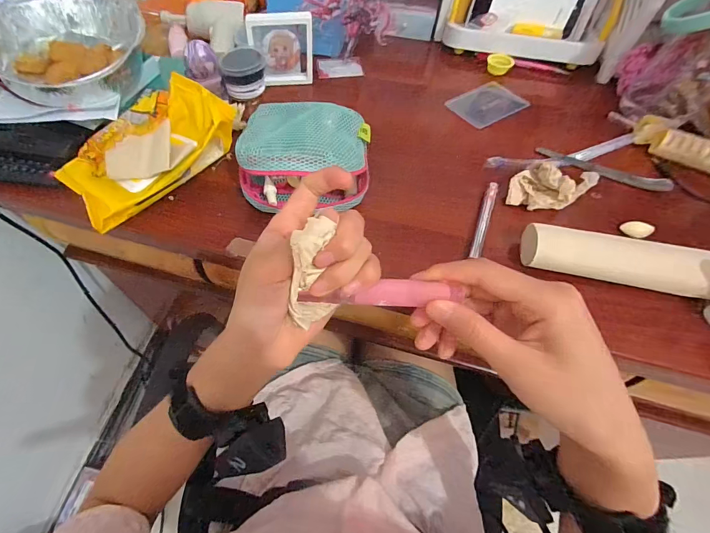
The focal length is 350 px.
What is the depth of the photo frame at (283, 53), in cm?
50.0
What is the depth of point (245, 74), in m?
0.47
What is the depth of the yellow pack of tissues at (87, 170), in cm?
41.7
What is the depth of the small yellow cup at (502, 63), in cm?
54.4
